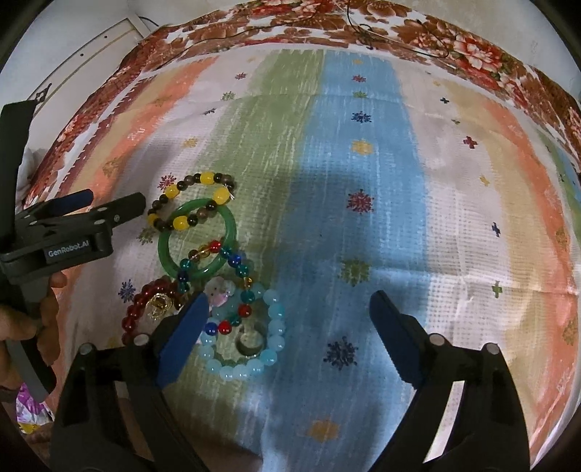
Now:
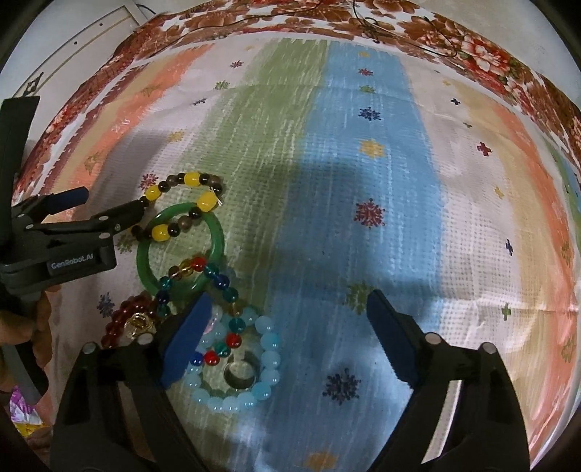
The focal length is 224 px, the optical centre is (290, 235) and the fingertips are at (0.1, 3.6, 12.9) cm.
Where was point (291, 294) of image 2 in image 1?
[293, 270]
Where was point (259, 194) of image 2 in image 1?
[265, 189]
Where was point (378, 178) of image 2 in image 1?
[367, 172]
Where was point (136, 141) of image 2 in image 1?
[152, 147]
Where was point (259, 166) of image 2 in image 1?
[265, 166]
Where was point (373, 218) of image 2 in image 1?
[363, 205]
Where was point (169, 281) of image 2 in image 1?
[188, 262]
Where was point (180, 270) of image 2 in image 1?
[199, 252]
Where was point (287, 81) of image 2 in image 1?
[287, 90]
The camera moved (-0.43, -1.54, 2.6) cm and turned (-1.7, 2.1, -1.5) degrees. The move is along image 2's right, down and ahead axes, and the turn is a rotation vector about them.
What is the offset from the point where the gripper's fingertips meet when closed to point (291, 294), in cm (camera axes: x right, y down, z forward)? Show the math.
Same point in image 1: (293, 270)
Lens distortion: small
With the camera's turn undone = (293, 270) rotated by (1.7, -2.1, 1.5) degrees = (284, 263)
Parallax in y = 263 - 294 = -31 px
Pixels from centre = 263 - 235 = 28 px
Depth = (focal length * move down - pixels from centre * move ahead) / parallax = (224 * (-1.54) - 28 * 2.6) / (-31) = (-344.96 - 72.8) / (-31) = -417.76 / (-31) = 13.5 cm
Right of the camera ~ 0.0 cm
Down from the camera ~ 3.7 cm
From the fingertips = (right, down, depth) - fingertips = (0.0, 3.7, 13.5) - (0.1, 3.6, 12.9) = (-0.1, 0.1, 0.6) cm
Is that point where the fingertips would close? maybe
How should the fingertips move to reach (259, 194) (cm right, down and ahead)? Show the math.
Same point in image 1: (265, 189)
Lens distortion: small
With the camera's turn undone = (265, 189) rotated by (1.7, -2.1, 1.5) degrees = (258, 181)
Parallax in y = 181 - 194 = -13 px
Pixels from centre = 181 - 235 = -54 px
Depth = (focal length * move down - pixels from centre * move ahead) / parallax = (224 * (-1.54) - (-54) * 2.6) / (-13) = (-344.96 - (-140.4)) / (-13) = -204.56 / (-13) = 15.7 cm
Right of the camera = (x - centre x) * depth / focal length = (259 - 290) * 15.7 / 224 = -2.2 cm
Down from the camera = (y - centre y) * depth / focal length = (194 - 235) * 15.7 / 224 = -2.9 cm
From the fingertips = (right, down, depth) - fingertips = (-2.2, -2.9, 15.7) - (0.1, 3.6, 12.9) = (-2.3, -6.5, 2.8) cm
Is that point where the fingertips would close? no
